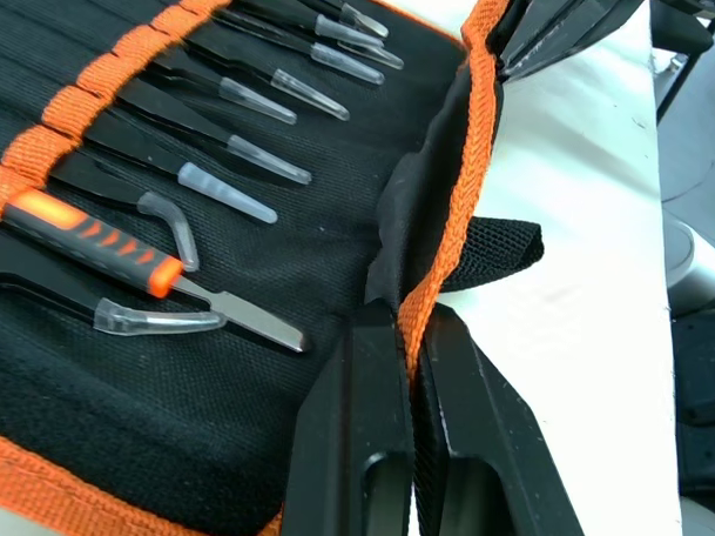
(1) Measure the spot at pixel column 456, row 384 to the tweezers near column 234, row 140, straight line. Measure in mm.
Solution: 97
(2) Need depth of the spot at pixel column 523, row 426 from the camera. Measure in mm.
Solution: 63
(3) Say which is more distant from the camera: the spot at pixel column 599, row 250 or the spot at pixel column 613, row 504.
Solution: spot at pixel column 599, row 250
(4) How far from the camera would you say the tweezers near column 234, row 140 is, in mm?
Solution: 131
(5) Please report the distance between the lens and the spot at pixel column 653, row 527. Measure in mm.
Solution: 114
